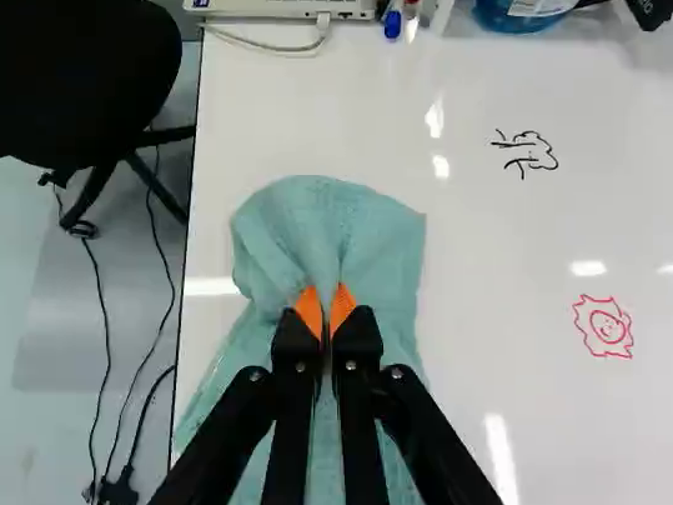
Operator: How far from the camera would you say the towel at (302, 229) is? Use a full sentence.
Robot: The camera sees the towel at (302, 229) at a depth of 20.1 cm.
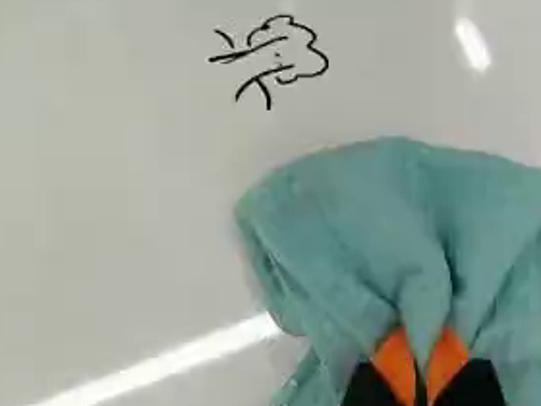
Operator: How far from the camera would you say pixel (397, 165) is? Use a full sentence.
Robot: The camera sees pixel (397, 165) at a depth of 20.7 cm.
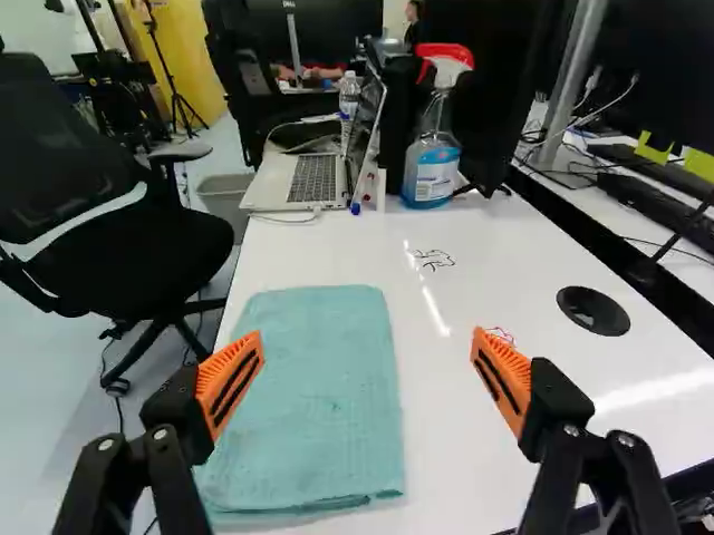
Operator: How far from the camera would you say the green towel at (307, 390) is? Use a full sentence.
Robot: The camera sees the green towel at (307, 390) at a depth of 26.8 cm.
